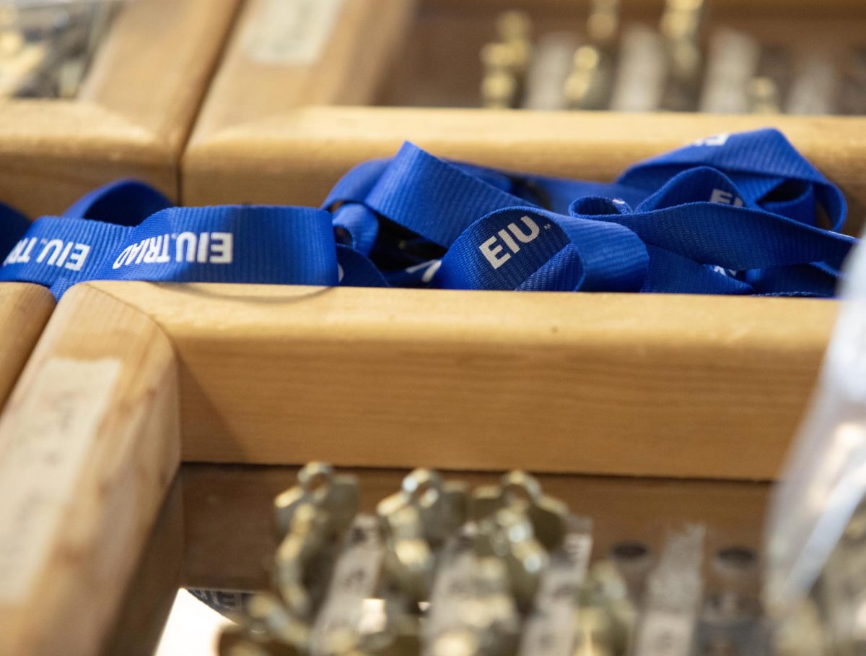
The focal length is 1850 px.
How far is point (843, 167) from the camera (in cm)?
52.3
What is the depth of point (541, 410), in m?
0.432
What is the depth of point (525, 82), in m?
0.675
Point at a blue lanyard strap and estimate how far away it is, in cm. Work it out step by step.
Pixel: (752, 173)
Endpoints: (628, 168), (840, 192)
Apparent span = sqrt((840 - 628)^2 + (192 - 168)^2) = 213 px
Real span: about 6.0 cm
Distance = focal length * real span / apparent span = 1850 * 6.0 / 213 = 52.1 cm
